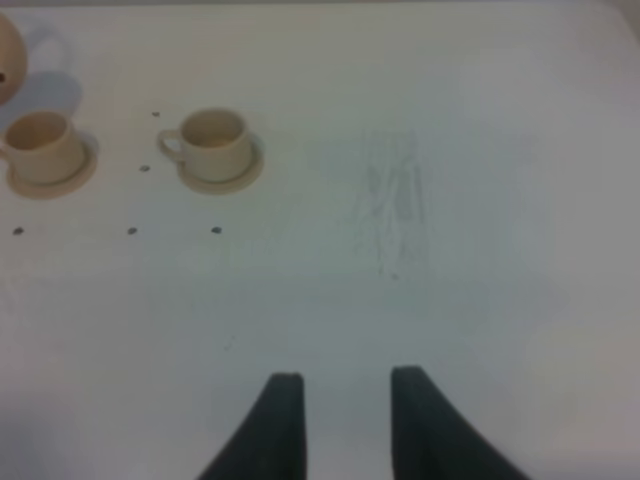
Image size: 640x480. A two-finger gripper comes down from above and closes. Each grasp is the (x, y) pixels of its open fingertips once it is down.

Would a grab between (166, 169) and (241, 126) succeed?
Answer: Yes

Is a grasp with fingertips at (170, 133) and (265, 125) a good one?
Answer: No

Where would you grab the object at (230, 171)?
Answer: [[165, 159], [263, 155]]

